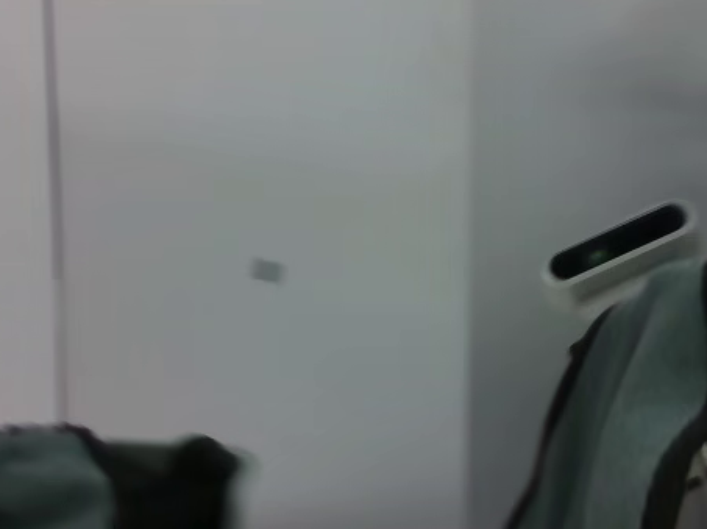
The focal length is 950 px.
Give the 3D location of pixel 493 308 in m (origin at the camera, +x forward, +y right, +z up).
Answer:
(1.377, 0.203, -0.063)

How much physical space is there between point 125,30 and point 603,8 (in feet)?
2.542

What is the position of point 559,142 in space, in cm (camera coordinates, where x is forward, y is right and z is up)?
(137.1, 29.7, 17.6)

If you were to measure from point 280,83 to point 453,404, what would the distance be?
1.142ft

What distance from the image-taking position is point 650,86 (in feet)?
4.460

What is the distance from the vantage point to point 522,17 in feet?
4.507

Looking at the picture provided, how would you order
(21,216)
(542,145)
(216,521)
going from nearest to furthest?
(216,521) → (21,216) → (542,145)

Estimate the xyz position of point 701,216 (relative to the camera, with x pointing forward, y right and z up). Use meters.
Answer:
(1.358, 0.494, 0.069)

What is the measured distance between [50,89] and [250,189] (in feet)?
0.639

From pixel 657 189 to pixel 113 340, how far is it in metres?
0.831

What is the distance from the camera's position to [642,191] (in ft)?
4.470

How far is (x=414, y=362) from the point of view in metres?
0.914

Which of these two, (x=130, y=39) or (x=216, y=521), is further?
(x=130, y=39)

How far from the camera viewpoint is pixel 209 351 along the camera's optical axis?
2.933 feet

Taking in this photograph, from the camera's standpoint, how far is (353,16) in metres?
0.869

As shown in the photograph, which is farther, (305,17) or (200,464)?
(305,17)

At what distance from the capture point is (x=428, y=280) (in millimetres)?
906

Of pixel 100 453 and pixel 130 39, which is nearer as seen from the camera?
pixel 100 453

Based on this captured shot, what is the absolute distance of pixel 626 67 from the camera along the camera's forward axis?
1.362 metres

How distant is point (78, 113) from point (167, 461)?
1.413 feet

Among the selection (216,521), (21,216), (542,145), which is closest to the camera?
(216,521)

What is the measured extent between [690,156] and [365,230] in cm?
66.7

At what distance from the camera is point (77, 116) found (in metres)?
0.855
